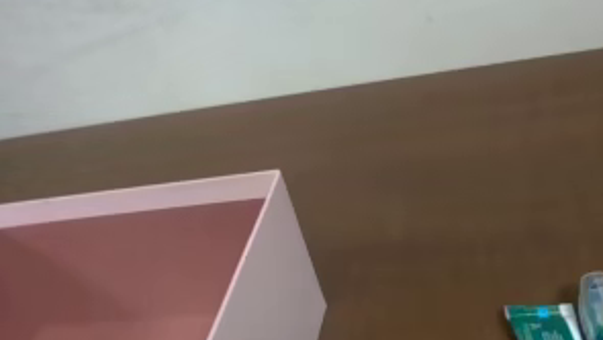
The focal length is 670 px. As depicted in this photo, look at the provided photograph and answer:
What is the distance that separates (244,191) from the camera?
34.1 cm

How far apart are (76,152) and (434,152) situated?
0.37 m

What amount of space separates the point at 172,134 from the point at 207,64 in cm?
7.6

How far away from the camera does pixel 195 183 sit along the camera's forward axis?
1.151 feet

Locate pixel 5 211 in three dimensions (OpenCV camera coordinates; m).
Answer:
(-0.164, 0.024, 0.387)

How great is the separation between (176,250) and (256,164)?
191 millimetres

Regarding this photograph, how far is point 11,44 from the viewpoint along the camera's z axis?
70.5 centimetres

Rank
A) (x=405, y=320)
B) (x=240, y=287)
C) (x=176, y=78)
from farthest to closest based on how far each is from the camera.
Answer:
(x=176, y=78) → (x=405, y=320) → (x=240, y=287)

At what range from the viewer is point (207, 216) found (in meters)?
0.35

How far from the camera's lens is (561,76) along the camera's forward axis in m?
0.55

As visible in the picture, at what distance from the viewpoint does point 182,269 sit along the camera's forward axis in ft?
1.26

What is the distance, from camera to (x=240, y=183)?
341mm

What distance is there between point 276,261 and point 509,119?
0.27 m

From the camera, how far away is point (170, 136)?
65.7cm

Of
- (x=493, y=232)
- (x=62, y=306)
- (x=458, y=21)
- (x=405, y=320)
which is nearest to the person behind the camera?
(x=405, y=320)

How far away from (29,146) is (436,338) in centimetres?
54.8

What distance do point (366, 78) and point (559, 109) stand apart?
198 mm

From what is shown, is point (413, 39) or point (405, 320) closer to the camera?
point (405, 320)

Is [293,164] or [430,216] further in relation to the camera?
[293,164]

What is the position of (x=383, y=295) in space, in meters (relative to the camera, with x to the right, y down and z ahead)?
(0.047, 0.072, 0.373)

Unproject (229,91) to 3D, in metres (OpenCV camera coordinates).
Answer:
(-0.069, -0.078, 0.678)

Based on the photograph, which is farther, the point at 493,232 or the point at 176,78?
the point at 176,78

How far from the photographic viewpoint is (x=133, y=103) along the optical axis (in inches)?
27.99
